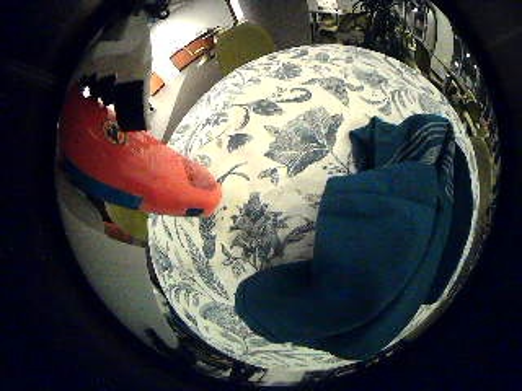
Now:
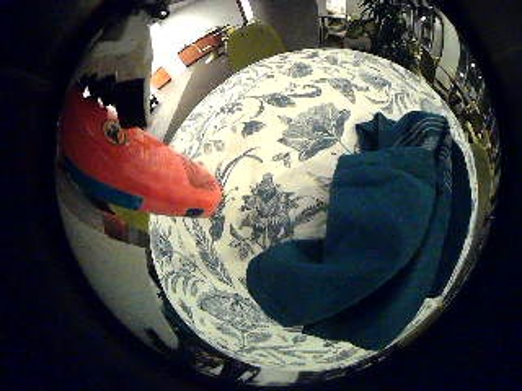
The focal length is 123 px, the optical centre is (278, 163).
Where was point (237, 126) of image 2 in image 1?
[222, 139]
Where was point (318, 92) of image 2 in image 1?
[308, 95]
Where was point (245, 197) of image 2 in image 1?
[233, 217]
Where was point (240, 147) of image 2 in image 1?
[226, 163]
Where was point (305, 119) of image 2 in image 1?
[294, 129]
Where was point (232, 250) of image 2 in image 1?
[226, 267]
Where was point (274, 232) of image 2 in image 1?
[264, 252]
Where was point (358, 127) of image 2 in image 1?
[351, 135]
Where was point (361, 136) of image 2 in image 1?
[355, 144]
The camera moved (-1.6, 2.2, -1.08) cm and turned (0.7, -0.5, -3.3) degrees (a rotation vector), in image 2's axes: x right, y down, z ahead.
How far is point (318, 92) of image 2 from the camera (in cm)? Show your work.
Same point in image 1: (308, 95)
Lens distortion: too large to triangulate
Depth ≈ 20.3 cm
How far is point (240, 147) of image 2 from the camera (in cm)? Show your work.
Same point in image 1: (226, 163)
Lens distortion: small
Corrected for the turn = (226, 163) rotated by (-0.7, 0.5, 3.3) degrees = (227, 162)
Disparity in y = 162 - 147 = 15 px
Pixels from centre = 162 - 163 = -1 px
Depth = (focal length * move down - pixels from centre * move ahead) / disparity = (123 * 2.2 - (-1) * (-1.08)) / 15 = (270.6 - 1.08) / 15 = 269.52 / 15 = 18.0 cm
